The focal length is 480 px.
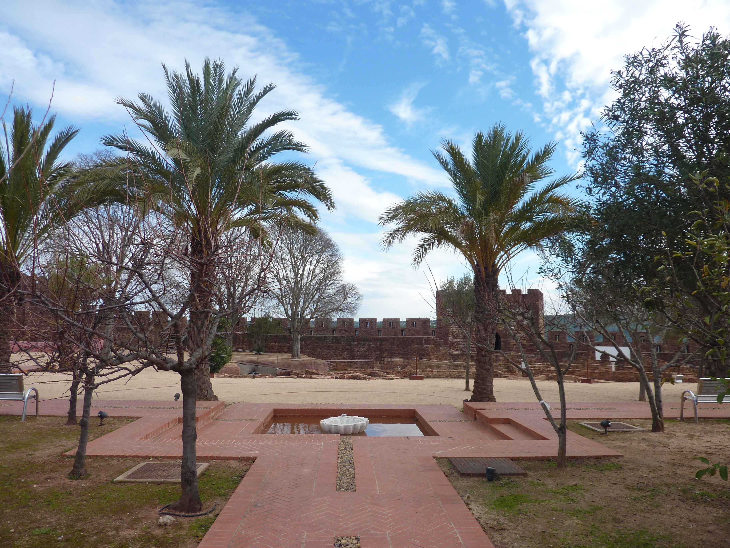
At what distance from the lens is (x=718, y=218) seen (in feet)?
12.7

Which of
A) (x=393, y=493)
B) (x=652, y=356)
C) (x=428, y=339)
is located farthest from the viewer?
(x=428, y=339)

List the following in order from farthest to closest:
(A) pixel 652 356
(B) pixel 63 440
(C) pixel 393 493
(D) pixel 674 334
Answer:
1. (D) pixel 674 334
2. (A) pixel 652 356
3. (B) pixel 63 440
4. (C) pixel 393 493

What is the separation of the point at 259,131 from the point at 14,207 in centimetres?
495

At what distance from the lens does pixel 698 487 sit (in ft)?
17.3

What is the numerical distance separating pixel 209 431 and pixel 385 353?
22394 mm

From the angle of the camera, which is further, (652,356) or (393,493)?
(652,356)

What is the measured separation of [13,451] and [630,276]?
810 centimetres

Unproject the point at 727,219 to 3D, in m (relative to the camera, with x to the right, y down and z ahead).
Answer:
(2.35, -0.35, 3.11)

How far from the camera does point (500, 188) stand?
413 inches

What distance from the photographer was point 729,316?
3.06 m

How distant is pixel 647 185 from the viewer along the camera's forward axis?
5.45 meters

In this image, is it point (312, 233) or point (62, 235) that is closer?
point (62, 235)

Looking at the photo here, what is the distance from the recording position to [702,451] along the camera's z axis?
22.3 ft

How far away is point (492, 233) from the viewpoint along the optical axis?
967cm

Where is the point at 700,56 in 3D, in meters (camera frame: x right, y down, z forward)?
(3.59, -2.32, 5.14)

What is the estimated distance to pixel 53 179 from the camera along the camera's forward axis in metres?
9.86

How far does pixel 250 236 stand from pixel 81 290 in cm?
248

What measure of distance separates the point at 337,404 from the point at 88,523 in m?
6.70

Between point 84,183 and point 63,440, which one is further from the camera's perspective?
point 84,183

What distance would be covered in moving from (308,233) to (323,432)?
4716mm

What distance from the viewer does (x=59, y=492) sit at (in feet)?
16.1

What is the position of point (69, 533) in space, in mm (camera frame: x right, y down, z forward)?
(-2453, 2154, 3986)
